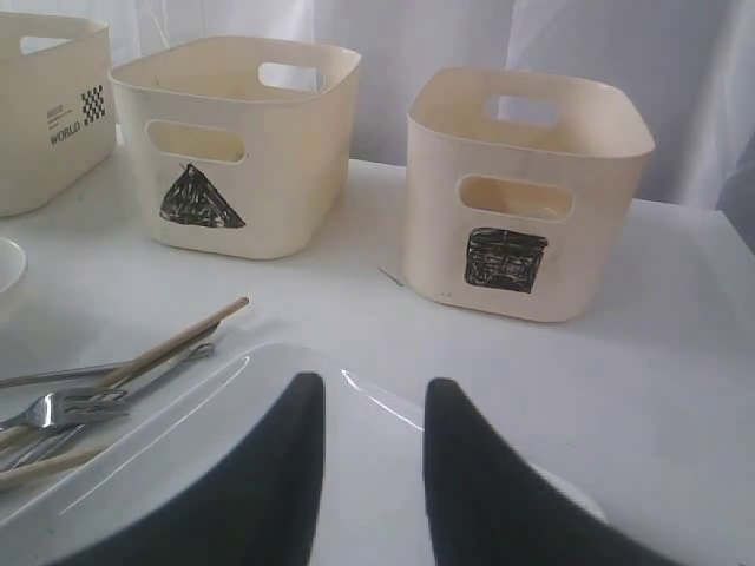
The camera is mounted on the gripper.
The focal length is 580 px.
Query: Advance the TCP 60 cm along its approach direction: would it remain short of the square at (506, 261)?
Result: No
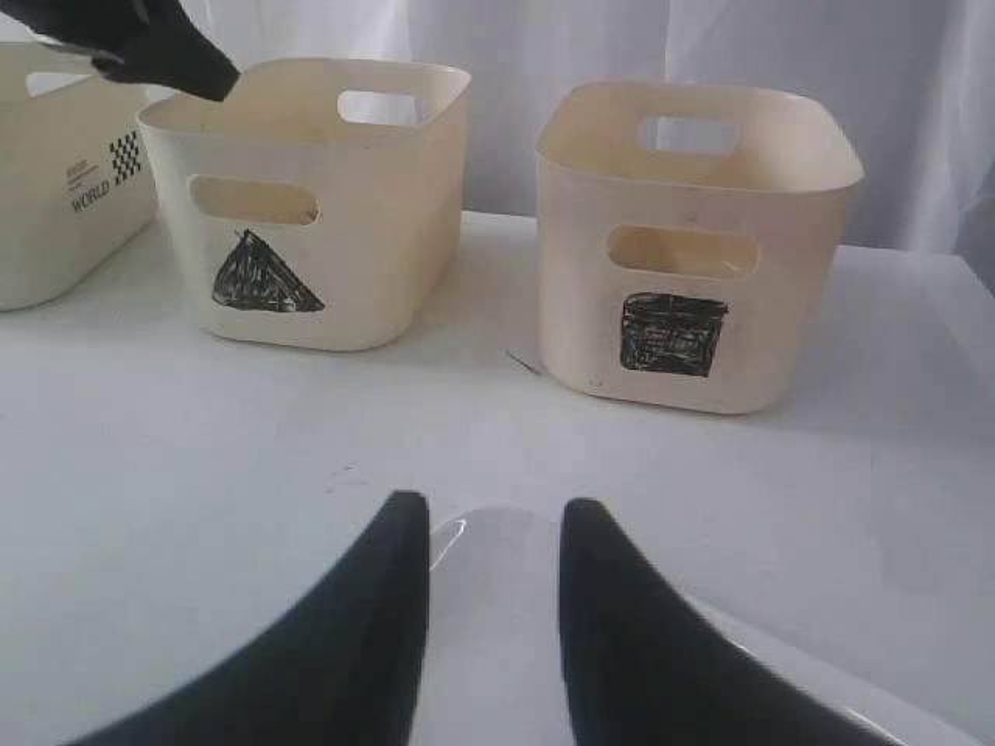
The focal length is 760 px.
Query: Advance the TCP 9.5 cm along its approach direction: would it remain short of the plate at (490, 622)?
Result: Yes
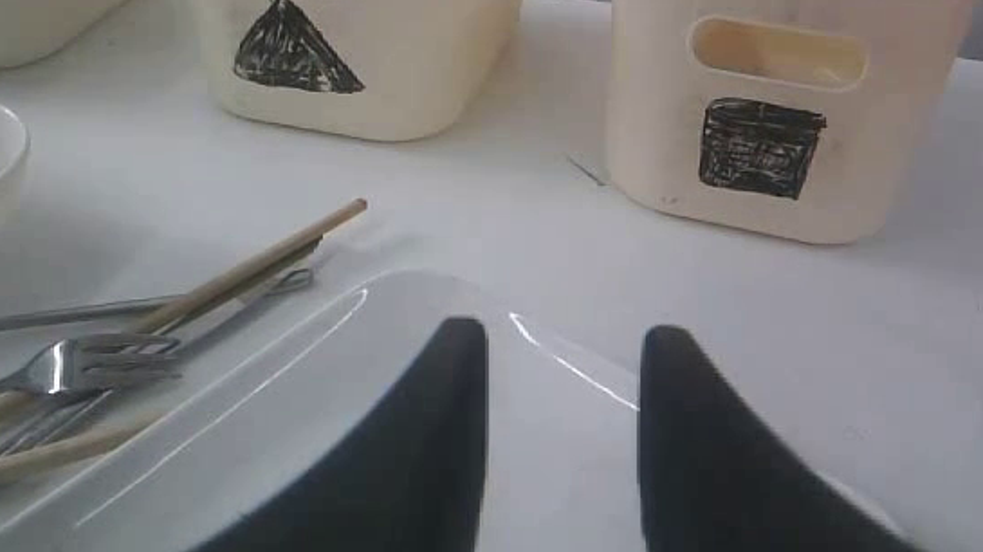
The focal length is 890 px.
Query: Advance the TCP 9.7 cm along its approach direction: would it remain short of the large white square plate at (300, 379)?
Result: Yes
